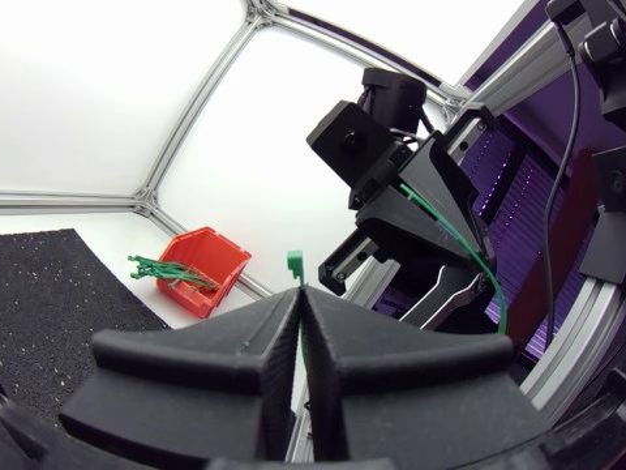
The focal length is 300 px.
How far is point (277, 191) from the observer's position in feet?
2.73

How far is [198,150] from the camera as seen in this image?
84.6 cm

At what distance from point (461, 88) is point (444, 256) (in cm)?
72.8

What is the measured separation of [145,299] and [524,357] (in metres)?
3.30

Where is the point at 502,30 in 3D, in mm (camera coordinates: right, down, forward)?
(360, -366, 364)

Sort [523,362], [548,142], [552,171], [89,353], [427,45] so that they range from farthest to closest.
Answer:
[523,362] > [552,171] > [548,142] > [427,45] > [89,353]

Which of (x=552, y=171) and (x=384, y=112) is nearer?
(x=384, y=112)

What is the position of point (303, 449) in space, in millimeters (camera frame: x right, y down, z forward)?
(-11, 321, 357)

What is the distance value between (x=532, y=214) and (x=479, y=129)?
2902mm

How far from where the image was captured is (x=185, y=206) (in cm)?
86.9

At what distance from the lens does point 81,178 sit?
22.77 inches

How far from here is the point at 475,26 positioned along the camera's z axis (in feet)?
1.34

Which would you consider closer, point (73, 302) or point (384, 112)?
point (384, 112)

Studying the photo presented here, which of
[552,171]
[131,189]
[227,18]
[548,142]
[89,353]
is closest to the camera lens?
[89,353]

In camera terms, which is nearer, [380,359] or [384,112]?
[380,359]

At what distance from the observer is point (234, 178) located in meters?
0.84

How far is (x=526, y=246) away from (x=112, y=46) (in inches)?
123.34

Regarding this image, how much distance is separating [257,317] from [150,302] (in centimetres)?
55.2

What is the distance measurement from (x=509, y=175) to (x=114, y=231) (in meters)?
2.91

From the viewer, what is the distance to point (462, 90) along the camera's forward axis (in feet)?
2.13

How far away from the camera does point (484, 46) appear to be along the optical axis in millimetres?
445

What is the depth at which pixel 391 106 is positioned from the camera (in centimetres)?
22.9

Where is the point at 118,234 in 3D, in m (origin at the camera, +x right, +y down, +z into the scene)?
(-0.495, 0.007, 0.637)
